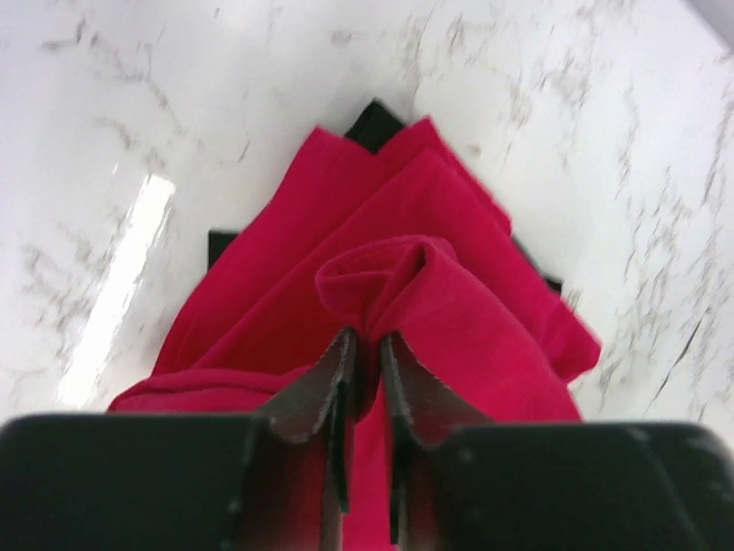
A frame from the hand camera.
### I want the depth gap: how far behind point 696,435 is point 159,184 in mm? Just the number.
218

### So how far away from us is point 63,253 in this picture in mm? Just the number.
245

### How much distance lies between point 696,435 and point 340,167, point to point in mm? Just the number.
248

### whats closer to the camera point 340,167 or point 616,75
point 340,167

